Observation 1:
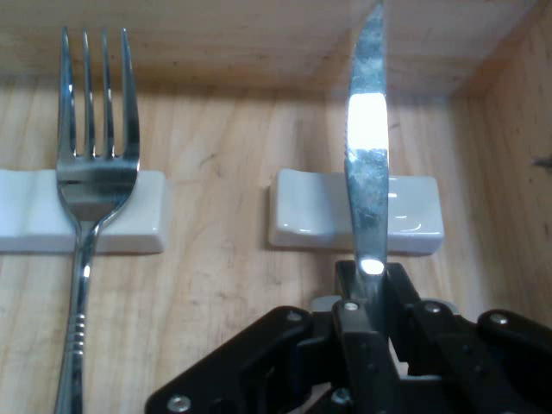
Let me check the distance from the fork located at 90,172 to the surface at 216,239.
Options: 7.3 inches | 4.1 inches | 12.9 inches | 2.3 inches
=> 2.3 inches
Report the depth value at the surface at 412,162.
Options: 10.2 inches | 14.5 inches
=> 10.2 inches
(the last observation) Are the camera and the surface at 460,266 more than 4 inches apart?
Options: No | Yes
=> Yes
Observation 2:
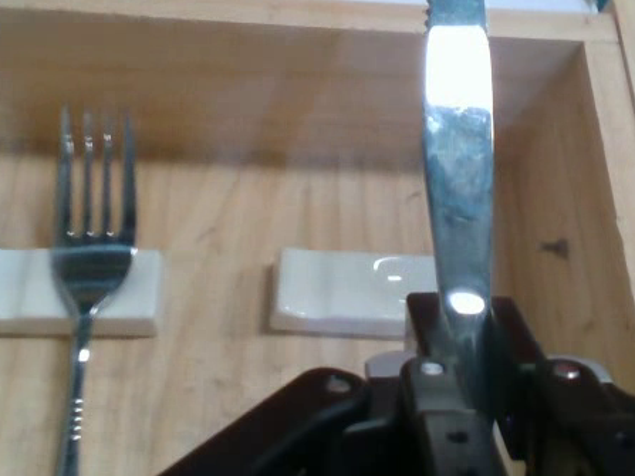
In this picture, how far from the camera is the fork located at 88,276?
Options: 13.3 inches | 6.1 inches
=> 13.3 inches
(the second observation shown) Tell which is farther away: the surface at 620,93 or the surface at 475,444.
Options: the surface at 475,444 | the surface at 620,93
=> the surface at 620,93
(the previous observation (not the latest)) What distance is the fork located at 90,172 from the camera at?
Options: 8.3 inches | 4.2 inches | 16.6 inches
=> 8.3 inches
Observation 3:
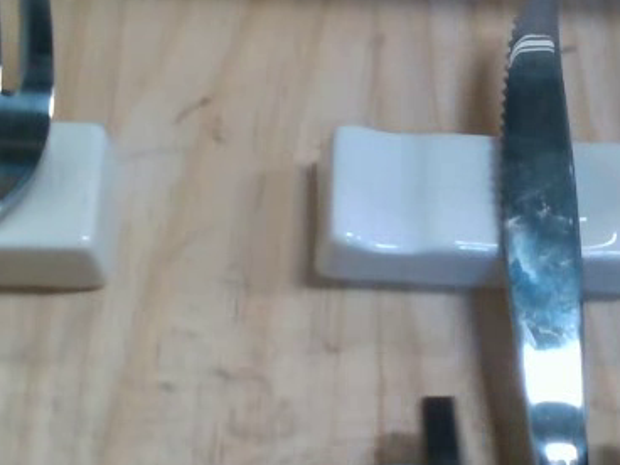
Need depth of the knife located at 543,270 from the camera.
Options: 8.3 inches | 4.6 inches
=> 8.3 inches
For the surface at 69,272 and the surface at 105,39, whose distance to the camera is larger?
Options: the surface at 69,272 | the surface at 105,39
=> the surface at 105,39
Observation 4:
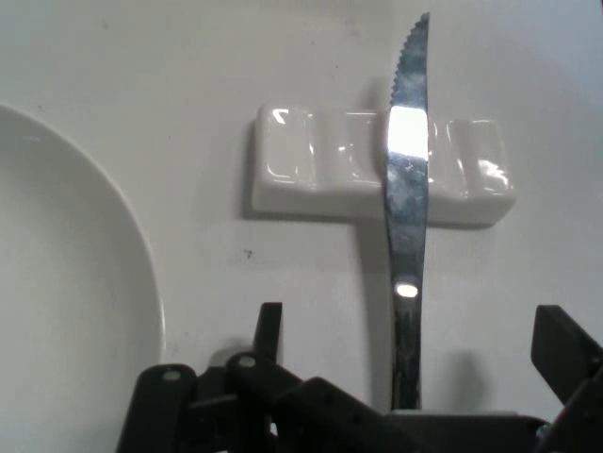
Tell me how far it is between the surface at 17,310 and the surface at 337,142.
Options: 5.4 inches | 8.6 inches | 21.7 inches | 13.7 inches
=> 5.4 inches
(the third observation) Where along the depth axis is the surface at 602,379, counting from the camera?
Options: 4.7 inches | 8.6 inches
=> 8.6 inches
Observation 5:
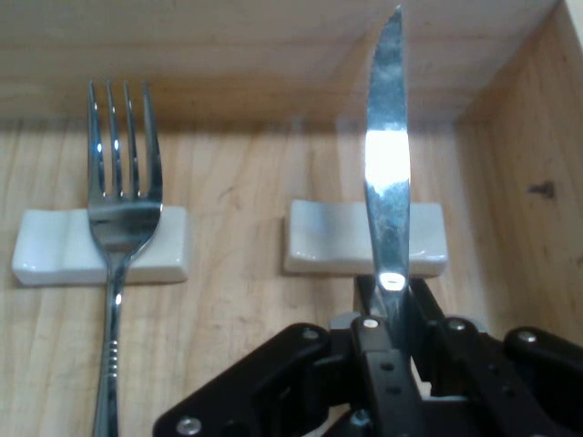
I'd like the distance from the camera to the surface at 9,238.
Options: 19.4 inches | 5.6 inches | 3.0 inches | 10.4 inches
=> 10.4 inches
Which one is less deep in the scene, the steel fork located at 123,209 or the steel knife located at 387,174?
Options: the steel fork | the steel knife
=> the steel knife
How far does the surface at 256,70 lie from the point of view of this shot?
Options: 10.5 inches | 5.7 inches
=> 10.5 inches
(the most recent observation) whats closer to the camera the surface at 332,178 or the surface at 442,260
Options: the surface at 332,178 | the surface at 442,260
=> the surface at 442,260
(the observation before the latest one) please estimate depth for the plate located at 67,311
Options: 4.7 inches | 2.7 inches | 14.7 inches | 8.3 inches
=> 8.3 inches
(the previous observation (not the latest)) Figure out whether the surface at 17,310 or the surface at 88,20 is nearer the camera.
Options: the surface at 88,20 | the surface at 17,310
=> the surface at 17,310
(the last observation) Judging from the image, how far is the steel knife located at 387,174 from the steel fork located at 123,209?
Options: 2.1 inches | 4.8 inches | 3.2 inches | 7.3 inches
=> 4.8 inches
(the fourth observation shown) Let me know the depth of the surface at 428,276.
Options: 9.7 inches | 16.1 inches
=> 9.7 inches
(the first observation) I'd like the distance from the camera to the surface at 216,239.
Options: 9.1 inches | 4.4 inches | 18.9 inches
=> 9.1 inches
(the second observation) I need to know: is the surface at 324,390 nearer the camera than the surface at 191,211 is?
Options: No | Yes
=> Yes
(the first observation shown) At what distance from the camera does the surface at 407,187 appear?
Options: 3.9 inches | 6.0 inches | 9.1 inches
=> 9.1 inches
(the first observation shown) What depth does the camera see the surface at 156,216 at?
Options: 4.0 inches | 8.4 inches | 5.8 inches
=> 8.4 inches
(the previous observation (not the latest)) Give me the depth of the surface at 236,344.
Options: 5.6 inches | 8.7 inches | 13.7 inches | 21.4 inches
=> 8.7 inches
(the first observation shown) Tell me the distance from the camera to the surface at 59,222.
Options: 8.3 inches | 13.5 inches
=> 8.3 inches
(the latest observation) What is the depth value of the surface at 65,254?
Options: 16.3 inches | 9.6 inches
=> 9.6 inches
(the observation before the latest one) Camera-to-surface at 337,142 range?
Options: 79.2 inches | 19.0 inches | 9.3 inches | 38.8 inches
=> 9.3 inches
